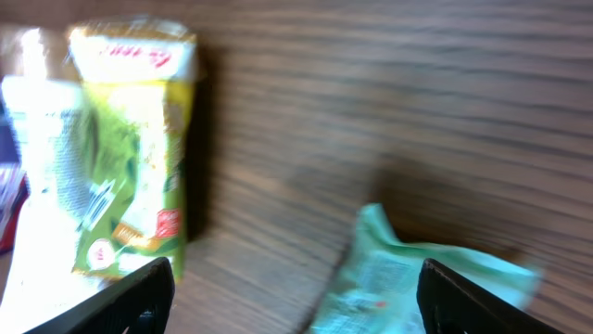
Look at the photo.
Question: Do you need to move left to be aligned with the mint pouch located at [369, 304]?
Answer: no

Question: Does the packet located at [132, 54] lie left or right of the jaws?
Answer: left

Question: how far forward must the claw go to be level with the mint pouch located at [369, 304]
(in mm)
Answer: 31

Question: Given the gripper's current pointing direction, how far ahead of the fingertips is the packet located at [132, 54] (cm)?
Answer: 6.6

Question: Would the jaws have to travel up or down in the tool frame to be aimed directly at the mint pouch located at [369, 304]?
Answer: down

